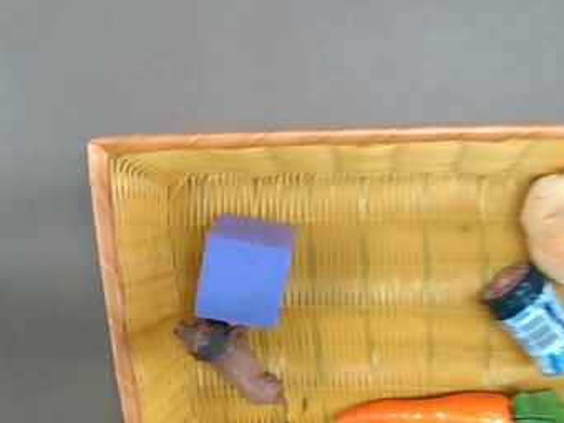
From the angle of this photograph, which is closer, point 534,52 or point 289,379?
point 534,52

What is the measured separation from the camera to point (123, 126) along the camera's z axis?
51.4cm

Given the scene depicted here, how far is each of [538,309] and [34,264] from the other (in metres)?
0.40

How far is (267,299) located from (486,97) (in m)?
0.22

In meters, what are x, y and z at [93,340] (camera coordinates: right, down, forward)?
(-0.154, 0.107, 0.543)

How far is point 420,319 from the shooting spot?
506 millimetres

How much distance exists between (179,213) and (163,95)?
0.09 m

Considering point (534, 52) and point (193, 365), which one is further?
point (193, 365)

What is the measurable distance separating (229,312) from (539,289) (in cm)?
22.8

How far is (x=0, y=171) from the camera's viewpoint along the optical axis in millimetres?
532

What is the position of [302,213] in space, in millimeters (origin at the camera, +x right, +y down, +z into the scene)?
(17, 2, 503)

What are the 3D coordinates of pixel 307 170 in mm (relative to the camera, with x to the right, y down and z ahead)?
(20, -31, 485)

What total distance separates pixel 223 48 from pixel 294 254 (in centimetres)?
16.6

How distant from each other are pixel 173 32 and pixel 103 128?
9.2 cm

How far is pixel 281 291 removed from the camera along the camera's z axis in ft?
1.49

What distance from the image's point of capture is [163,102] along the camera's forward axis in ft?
1.67

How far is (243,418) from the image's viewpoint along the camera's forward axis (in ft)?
1.76

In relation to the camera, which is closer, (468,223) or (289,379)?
(468,223)

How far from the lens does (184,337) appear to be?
455 mm

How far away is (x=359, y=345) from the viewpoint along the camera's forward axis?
51.5cm

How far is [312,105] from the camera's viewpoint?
49.4 centimetres
